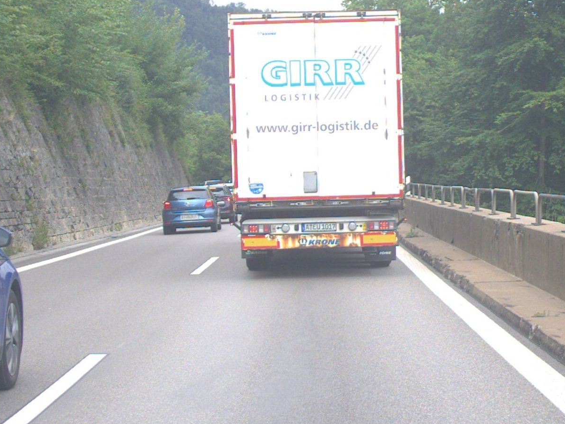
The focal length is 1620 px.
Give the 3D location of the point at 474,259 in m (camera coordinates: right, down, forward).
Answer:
(3.02, 0.75, 25.42)

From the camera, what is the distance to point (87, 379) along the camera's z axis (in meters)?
12.3

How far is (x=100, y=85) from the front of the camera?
48431mm

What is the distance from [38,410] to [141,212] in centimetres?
4861

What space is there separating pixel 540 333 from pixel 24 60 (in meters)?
23.6

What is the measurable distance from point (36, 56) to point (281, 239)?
18.0m

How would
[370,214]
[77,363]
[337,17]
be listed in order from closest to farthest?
[77,363] → [337,17] → [370,214]

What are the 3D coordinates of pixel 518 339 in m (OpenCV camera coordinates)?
(2.18, 1.17, 14.95)

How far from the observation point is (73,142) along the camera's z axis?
47.9 m

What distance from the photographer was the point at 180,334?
1588 centimetres

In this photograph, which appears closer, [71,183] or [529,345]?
[529,345]

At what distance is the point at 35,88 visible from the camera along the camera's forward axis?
42.4m

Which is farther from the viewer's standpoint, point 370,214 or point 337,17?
point 370,214

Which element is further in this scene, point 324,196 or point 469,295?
point 324,196

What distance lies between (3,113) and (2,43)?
3.58 metres

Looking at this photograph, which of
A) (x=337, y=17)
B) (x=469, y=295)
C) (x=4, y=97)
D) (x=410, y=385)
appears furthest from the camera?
(x=4, y=97)

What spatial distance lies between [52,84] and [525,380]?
3488 centimetres

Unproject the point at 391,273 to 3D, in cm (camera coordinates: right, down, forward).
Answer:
(167, 94, 2486)

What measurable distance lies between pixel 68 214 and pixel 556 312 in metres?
28.0

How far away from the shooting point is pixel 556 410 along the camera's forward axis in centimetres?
1050

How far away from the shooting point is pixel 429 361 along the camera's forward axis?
43.8ft

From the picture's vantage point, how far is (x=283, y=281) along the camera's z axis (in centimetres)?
2364

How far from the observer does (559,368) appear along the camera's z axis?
1271 cm
